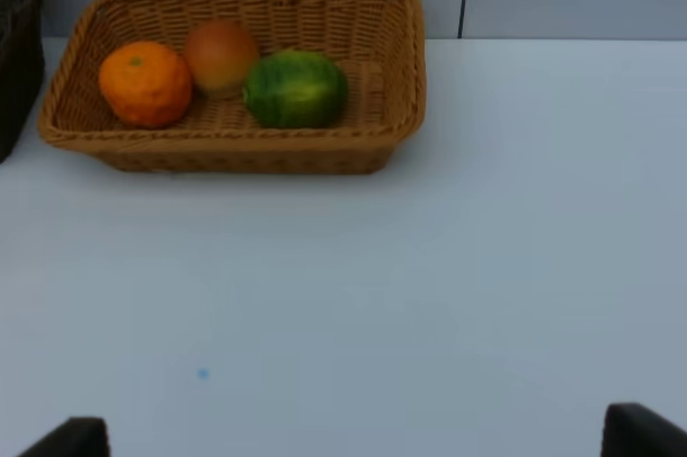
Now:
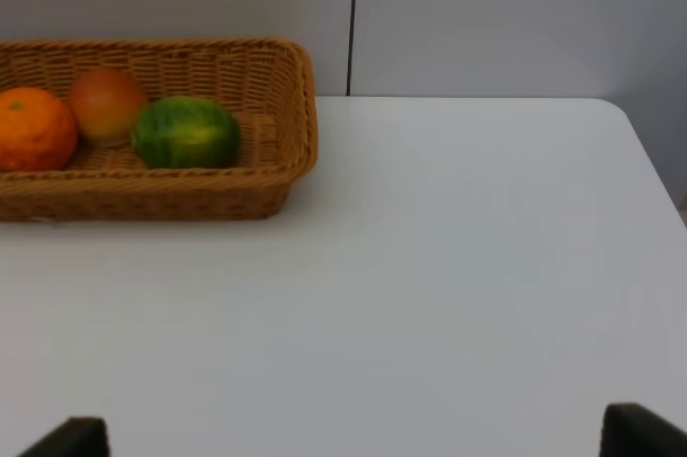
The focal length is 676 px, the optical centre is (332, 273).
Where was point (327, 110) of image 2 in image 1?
[438, 54]
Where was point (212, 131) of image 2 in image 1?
[320, 87]
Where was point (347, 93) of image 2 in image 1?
[460, 35]
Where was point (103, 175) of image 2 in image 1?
[217, 135]
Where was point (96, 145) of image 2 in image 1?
[210, 96]
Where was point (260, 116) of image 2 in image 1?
[368, 64]
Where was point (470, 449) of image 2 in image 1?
[565, 422]
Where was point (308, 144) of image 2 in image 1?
[415, 103]
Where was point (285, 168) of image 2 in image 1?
[391, 129]
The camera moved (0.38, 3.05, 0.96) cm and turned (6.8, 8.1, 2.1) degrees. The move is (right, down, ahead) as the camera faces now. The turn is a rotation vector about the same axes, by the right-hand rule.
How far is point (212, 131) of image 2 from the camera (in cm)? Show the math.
Match in image 1: (320, 87)
Lens distortion: small
Corrected for the turn = (320, 87) rotated by (-6.8, -8.1, -2.1) degrees = (220, 172)
Parallax in y = 172 - 131 = 41 px
Pixels from centre = 172 - 273 = -101 px
Depth = (focal length * move down - pixels from centre * move ahead) / parallax = (676 * 3.05 - (-101) * 0.96) / 41 = (2061.8 - (-96.96)) / 41 = 2158.76 / 41 = 52.7 cm
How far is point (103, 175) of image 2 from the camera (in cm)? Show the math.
Match in image 1: (217, 135)
Lens distortion: small
Corrected for the turn = (217, 135) rotated by (-6.8, -8.1, -2.1) degrees = (115, 220)
Parallax in y = 220 - 175 = 45 px
Pixels from centre = 220 - 273 = -53 px
Depth = (focal length * move down - pixels from centre * move ahead) / parallax = (676 * 3.05 - (-53) * 0.96) / 45 = (2061.8 - (-50.88)) / 45 = 2112.68 / 45 = 46.9 cm
